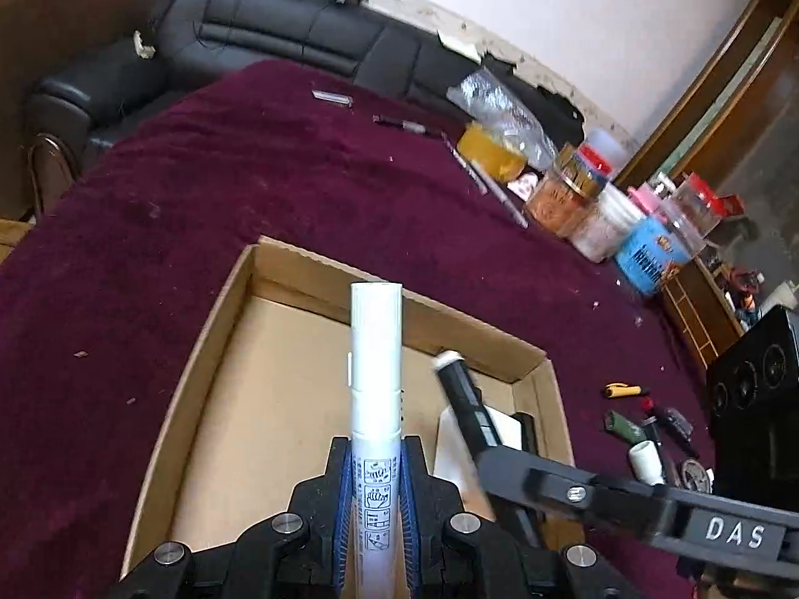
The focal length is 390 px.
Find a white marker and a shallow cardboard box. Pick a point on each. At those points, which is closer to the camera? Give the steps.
White marker: pixel (376, 368), depth ≈ 9.6 cm
Shallow cardboard box: pixel (245, 280), depth ≈ 18.6 cm
Depths: 9.6 < 18.6
Answer: white marker
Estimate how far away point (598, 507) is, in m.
0.092
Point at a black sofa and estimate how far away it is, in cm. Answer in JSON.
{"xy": [275, 36], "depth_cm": 94.0}
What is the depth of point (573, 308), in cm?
37.7
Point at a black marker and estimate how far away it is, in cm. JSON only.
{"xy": [458, 386], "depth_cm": 14.7}
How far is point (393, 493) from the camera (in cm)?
10.4
